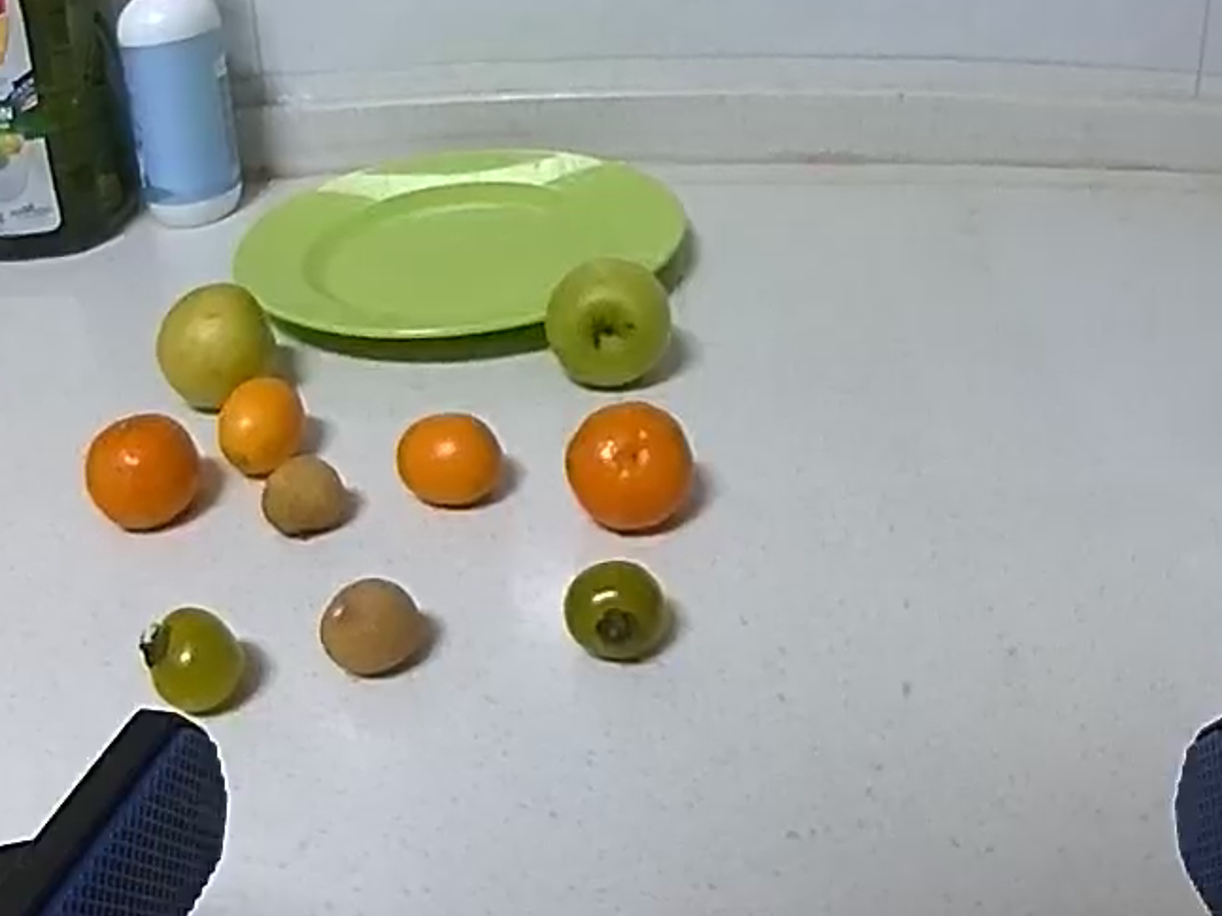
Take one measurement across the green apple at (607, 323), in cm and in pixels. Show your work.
Real size ≈ 4.9 cm
Edge pixels: (545, 336), (669, 311)
Size in pixels = √((669 - 545)² + (336 - 311)²) = 126 px
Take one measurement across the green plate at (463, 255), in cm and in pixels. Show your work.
Real size ≈ 22.1 cm
Edge pixels: (234, 262), (689, 242)
Size in pixels = √((689 - 234)² + (262 - 242)²) = 455 px
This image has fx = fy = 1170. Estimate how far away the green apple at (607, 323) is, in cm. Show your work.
Depth = focal length × real size / size in pixels = 1170 × 4.9 / 126 = 45.5 cm
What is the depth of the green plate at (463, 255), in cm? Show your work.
Depth = focal length × real size / size in pixels = 1170 × 22.1 / 455 = 56.8 cm
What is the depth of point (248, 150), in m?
0.679
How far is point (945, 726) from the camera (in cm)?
30.5
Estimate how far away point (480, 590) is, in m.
0.356
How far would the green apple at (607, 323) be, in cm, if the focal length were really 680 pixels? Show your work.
Depth = focal length × real size / size in pixels = 680 × 4.9 / 126 = 26.4 cm
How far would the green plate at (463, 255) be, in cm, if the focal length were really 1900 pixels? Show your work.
Depth = focal length × real size / size in pixels = 1900 × 22.1 / 455 = 92.3 cm
